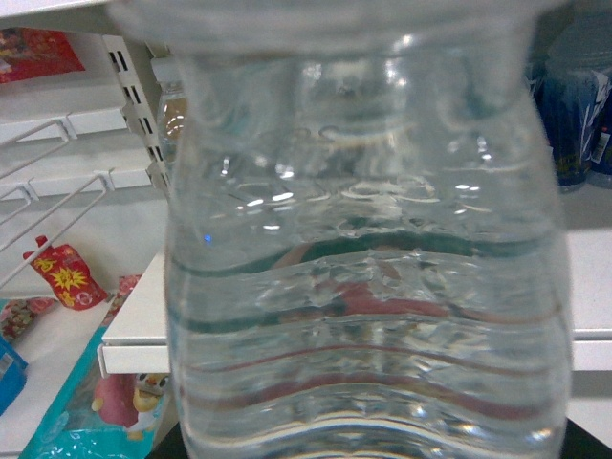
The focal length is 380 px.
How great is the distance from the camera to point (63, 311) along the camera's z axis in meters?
0.78

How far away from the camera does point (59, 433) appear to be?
524mm

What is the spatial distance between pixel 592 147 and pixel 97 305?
2.886ft

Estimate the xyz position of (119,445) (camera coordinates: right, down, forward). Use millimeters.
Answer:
(-256, 274, 500)

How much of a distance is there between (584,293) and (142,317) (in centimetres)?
42.1

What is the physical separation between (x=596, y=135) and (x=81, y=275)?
0.86 meters

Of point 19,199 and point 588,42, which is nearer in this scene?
point 588,42

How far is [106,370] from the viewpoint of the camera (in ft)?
1.24

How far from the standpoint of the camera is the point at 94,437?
50.8 centimetres

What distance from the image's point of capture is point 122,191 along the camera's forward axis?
2.204 feet

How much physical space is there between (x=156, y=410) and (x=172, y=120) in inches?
16.93

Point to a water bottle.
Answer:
(368, 259)

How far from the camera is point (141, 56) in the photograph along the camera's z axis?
1.842 ft

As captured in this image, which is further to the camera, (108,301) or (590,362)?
(108,301)

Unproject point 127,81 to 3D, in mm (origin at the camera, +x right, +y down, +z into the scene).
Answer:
(-278, -234, 567)

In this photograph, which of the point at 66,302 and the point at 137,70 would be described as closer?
the point at 137,70

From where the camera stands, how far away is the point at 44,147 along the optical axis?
0.62 m

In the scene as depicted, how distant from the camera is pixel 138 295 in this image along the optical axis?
1.376ft
